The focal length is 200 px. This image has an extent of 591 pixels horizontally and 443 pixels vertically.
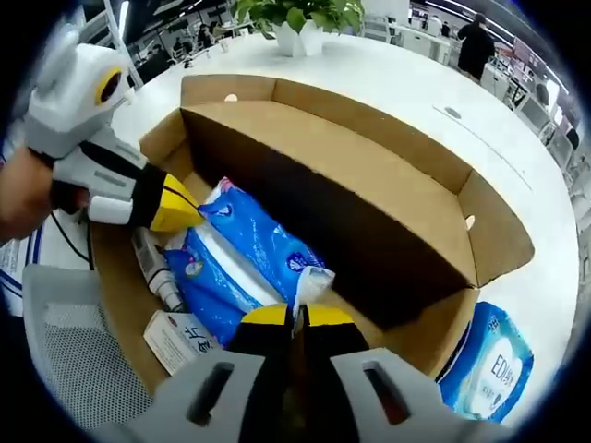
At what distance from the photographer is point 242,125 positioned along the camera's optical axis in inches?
5.15

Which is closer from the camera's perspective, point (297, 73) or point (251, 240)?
point (251, 240)

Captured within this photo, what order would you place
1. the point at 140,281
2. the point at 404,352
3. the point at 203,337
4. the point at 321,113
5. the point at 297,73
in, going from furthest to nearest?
the point at 297,73, the point at 321,113, the point at 140,281, the point at 203,337, the point at 404,352

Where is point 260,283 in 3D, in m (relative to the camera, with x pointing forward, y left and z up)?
(0.125, 0.024, -0.044)

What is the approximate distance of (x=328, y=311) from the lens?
0.308ft

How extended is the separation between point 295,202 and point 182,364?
12.9 cm

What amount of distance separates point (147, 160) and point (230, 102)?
132 mm

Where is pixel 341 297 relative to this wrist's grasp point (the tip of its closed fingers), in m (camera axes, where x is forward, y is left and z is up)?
(0.012, -0.024, -0.006)

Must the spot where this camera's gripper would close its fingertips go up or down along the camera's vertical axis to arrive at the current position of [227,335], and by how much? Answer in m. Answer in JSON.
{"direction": "down", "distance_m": 0.025}

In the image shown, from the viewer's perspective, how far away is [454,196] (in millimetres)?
157

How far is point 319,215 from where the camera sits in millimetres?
119

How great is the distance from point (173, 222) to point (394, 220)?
14.5 centimetres

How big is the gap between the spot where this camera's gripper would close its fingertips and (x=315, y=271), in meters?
0.019

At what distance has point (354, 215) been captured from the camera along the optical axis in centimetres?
9.7

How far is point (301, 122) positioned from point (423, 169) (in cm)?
14.2

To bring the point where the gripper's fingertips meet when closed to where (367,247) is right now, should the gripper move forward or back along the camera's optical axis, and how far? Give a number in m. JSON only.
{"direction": "back", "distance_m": 0.023}

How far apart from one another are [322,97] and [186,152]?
18.9 centimetres

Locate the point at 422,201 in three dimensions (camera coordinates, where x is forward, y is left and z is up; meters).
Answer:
(0.106, -0.081, 0.011)

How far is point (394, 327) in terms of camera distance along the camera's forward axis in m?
0.111

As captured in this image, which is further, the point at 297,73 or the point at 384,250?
the point at 297,73

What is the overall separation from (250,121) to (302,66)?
0.394 meters

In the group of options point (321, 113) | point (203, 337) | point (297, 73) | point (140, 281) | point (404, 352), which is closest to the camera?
point (404, 352)

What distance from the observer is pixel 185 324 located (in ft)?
0.336

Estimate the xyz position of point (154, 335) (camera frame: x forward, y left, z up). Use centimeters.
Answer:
(8.3, 9.2, -7.6)

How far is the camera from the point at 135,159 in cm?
11.1

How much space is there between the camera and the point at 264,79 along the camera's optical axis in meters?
0.233
